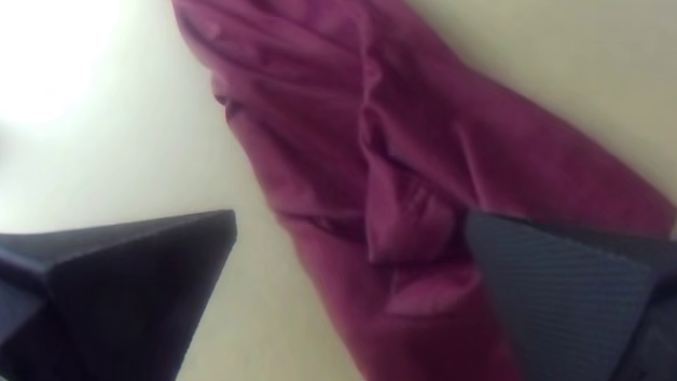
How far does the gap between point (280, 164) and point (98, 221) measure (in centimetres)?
16.7

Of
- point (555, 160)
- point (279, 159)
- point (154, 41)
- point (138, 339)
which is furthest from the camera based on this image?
point (154, 41)

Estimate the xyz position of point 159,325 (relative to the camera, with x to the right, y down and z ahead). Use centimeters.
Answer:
(-4.0, 3.2, 7.2)

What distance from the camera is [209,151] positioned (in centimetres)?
23.6

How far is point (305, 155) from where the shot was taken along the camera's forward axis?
203 millimetres

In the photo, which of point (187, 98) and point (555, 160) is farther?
point (187, 98)

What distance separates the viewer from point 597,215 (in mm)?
159

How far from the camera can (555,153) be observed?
16.8 cm

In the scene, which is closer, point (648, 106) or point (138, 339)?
point (138, 339)

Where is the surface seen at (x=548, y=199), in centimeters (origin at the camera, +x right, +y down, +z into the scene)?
(10.4, 0.8, 16.4)

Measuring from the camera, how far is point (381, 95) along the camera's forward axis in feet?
0.591

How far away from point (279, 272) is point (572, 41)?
0.798 feet

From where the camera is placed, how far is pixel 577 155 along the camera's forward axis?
166 mm

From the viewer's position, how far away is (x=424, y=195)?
16.4cm

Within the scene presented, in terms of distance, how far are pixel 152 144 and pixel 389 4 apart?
0.192 metres

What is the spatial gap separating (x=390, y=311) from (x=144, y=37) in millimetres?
280

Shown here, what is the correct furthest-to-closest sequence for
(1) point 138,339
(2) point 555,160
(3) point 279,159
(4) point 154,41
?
(4) point 154,41, (3) point 279,159, (2) point 555,160, (1) point 138,339

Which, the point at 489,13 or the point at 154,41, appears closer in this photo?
the point at 489,13

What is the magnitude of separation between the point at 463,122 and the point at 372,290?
0.314 ft

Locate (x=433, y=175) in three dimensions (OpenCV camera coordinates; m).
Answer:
(0.043, -0.006, 0.164)

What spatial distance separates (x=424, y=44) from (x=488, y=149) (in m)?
0.075

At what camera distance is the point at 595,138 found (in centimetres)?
19.0

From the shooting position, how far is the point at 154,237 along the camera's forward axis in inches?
2.77
